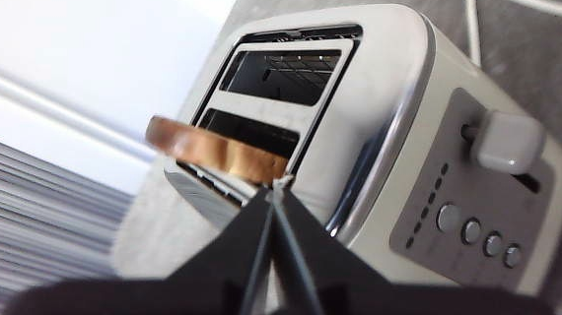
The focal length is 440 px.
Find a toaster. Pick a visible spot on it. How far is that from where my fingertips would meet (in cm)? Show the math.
Where the fingertips would meet: at (279, 195), depth: about 13.4 cm
Toaster: at (417, 162), depth: about 20.4 cm
Forward = object depth - fingertip depth = 20.4 - 13.4 = 7.0 cm
Right of the fingertips: about 6.3 cm
Down from the fingertips: about -0.2 cm
Straight-line distance = sqrt(forward^2 + right^2 + down^2) = sqrt(7.0^2 + 6.3^2 + (-0.2)^2) = 9.4 cm
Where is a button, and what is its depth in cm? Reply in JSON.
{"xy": [448, 217], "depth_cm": 21.8}
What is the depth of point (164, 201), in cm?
80.4
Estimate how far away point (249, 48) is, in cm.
35.1
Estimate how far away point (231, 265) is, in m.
0.084
